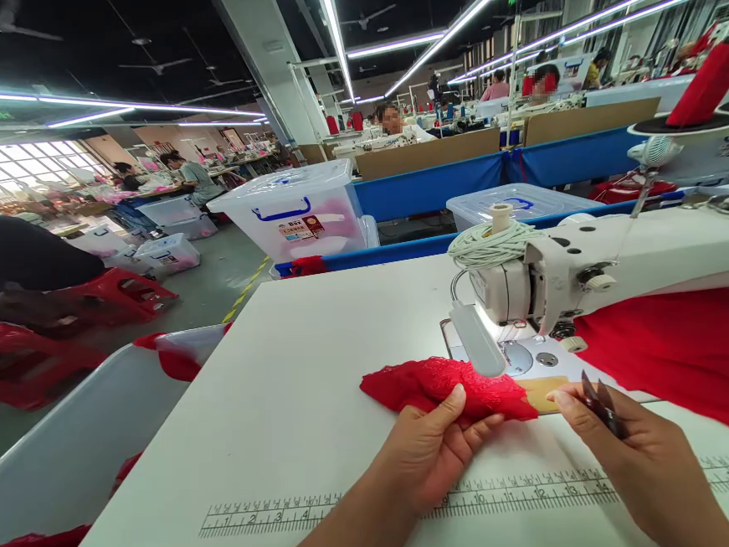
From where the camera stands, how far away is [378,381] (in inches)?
12.51

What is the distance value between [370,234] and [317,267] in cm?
42.4

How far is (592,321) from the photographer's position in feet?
0.93

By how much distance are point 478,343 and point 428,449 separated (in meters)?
0.12

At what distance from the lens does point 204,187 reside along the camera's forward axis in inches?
164.99

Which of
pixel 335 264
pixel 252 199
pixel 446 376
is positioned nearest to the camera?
pixel 446 376

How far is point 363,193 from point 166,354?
1.30 metres

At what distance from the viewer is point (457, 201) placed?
121.4 cm

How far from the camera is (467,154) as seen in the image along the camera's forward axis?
4.603 feet

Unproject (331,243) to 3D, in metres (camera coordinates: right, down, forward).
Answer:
(-0.107, -0.137, 0.946)

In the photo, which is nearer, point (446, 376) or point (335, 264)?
point (446, 376)

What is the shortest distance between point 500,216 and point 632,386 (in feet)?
0.95

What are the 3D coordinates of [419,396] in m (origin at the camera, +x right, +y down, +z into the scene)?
(0.056, 0.164, 0.258)

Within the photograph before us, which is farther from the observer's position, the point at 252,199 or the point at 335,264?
the point at 252,199

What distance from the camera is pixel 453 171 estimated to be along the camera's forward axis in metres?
1.50

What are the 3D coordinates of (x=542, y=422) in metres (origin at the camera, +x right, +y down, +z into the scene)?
(0.178, 0.198, 0.238)

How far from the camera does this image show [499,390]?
222 mm

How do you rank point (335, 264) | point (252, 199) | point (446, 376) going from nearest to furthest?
point (446, 376), point (335, 264), point (252, 199)

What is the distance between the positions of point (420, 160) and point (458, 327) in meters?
1.49

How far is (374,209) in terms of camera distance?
69.56 inches

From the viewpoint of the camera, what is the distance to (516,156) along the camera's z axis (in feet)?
4.83

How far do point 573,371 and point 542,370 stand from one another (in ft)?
0.11
